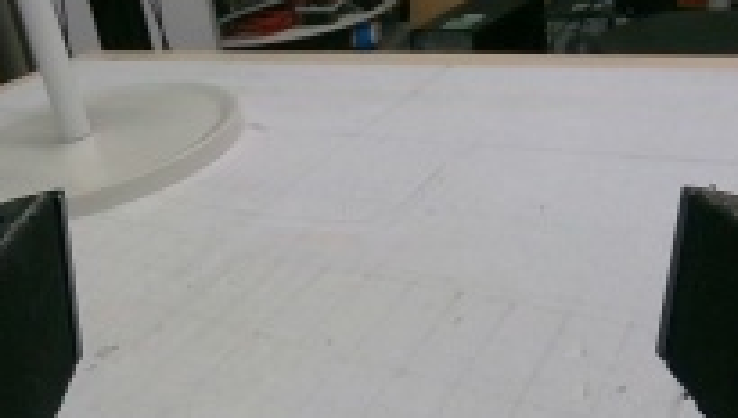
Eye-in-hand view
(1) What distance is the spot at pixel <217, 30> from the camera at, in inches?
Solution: About 103.9 in
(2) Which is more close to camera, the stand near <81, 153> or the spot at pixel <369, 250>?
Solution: The spot at pixel <369, 250>
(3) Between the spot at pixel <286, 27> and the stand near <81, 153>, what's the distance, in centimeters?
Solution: About 248.3 cm
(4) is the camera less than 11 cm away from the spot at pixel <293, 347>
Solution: No
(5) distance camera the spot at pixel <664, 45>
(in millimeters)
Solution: About 1242 mm
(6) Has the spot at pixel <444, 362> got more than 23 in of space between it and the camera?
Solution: No
